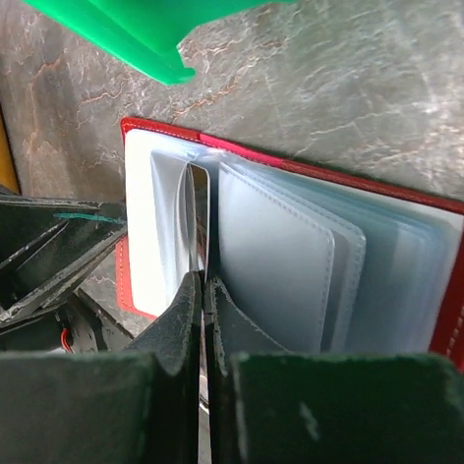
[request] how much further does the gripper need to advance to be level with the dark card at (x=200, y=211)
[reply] 1.4 centimeters
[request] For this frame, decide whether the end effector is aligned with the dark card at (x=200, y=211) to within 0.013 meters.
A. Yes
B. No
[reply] B
